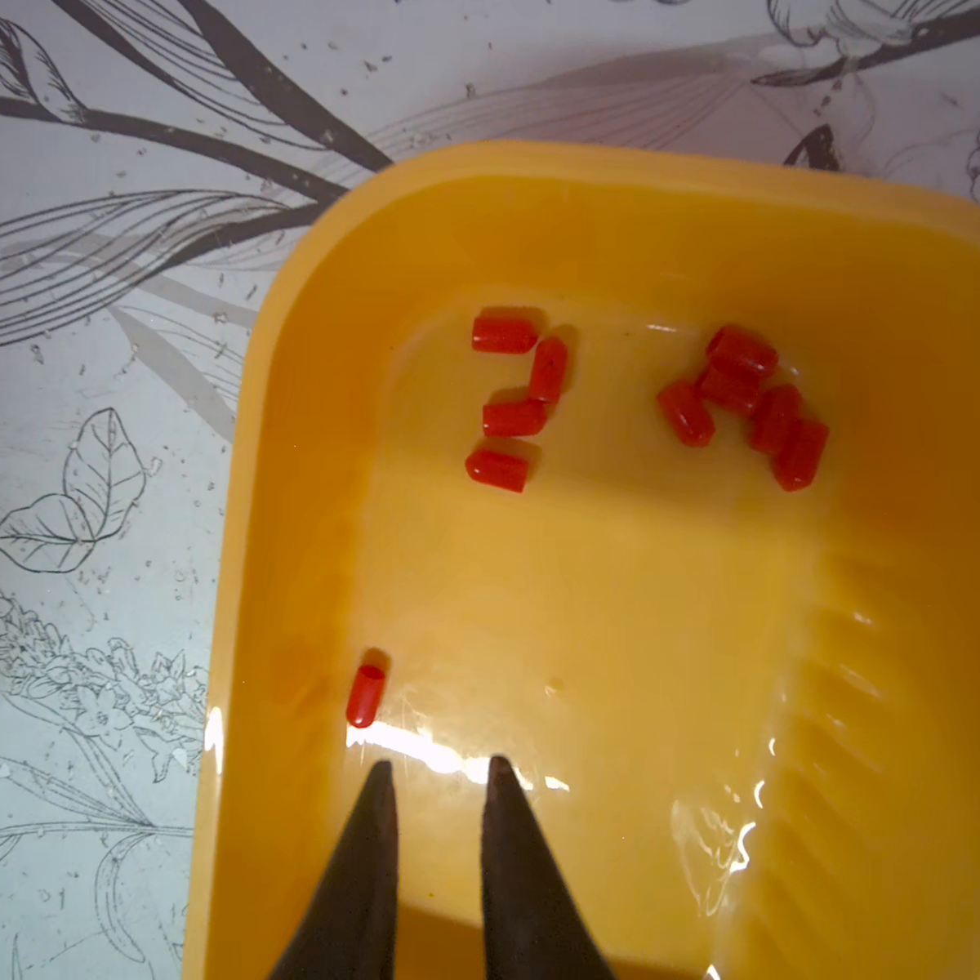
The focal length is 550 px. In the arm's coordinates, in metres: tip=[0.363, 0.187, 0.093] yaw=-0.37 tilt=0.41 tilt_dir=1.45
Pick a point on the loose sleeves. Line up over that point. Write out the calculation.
Loose sleeves: at (735, 398)
Where the gripper would land: (466, 634)
Error right in the image ≈ 0.075 m
Error up in the image ≈ 0.069 m
Image right, in the arm's axes = (cos(yaw), sin(yaw)) = (cos(-0.37), sin(-0.37)) = (0.932, -0.362)
Image up, in the arm's axes = (-sin(yaw), cos(yaw)) = (0.362, 0.932)
Move = error right × image right + error up × image up = 0.075 × (0.932, -0.362) + 0.069 × (0.362, 0.932) = (0.095, 0.037) m
New position = tip + move = (0.363, 0.187) + (0.095, 0.037) = (0.458, 0.224) m
Length of the move = √(0.095² + 0.037²) = 0.102 m
Lined up before the move (within 0.02 m)? 0.102 ≥ 0.02, so no
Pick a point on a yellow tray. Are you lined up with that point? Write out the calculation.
Yellow tray: at (939, 280)
Where the gripper would land: (466, 634)
Error right in the image ≈ 0.092 m
Error up in the image ≈ 0.085 m
Image right, in the arm's axes = (cos(yaw), sin(yaw)) = (cos(-0.37), sin(-0.37)) = (0.932, -0.362)
Image up, in the arm's axes = (-sin(yaw), cos(yaw)) = (0.362, 0.932)
Move = error right × image right + error up × image up = 0.092 × (0.932, -0.362) + 0.085 × (0.362, 0.932) = (0.117, 0.046) m
New position = tip + move = (0.363, 0.187) + (0.117, 0.046) = (0.480, 0.233) m
Length of the move = √(0.117² + 0.046²) = 0.126 m
Lined up (within 0.02 m)? 0.126 ≥ 0.02, so no
